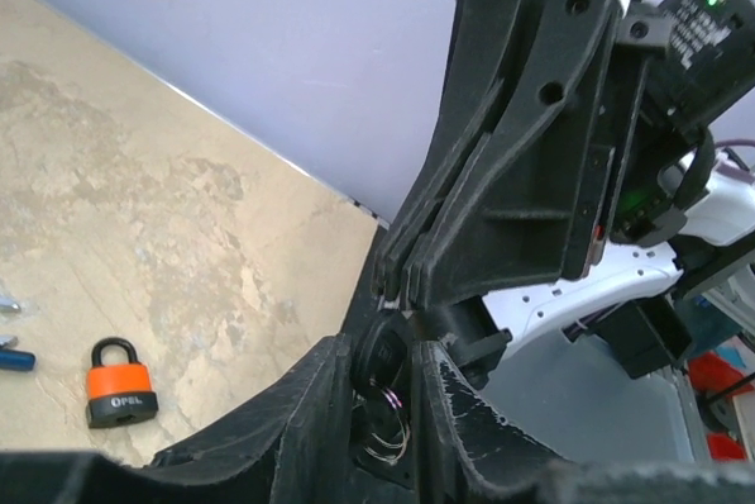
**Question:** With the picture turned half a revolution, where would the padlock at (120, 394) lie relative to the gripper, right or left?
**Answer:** right

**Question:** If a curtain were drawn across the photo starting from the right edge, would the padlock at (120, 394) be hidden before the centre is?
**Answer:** no

